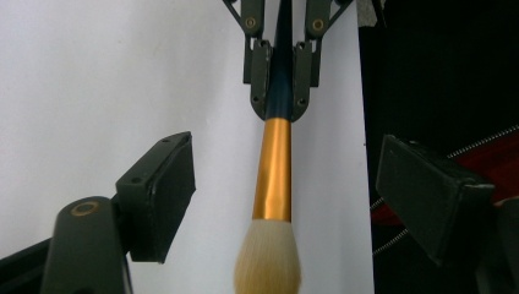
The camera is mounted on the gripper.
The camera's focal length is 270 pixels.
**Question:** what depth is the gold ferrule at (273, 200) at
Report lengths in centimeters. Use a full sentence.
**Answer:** In camera coordinates, the gold ferrule at (273, 200) has a depth of 11 cm.

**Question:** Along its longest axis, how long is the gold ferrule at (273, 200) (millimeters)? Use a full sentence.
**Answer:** Based on the photo, the length of the gold ferrule at (273, 200) is estimated at 44 mm.

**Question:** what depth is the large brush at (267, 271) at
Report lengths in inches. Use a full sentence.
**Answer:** Seen from the camera, the large brush at (267, 271) lies at a depth of 4 in.

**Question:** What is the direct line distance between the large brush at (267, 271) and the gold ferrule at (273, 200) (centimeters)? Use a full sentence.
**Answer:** The estimated distance from the gold ferrule at (273, 200) to the large brush at (267, 271) is 3 cm.

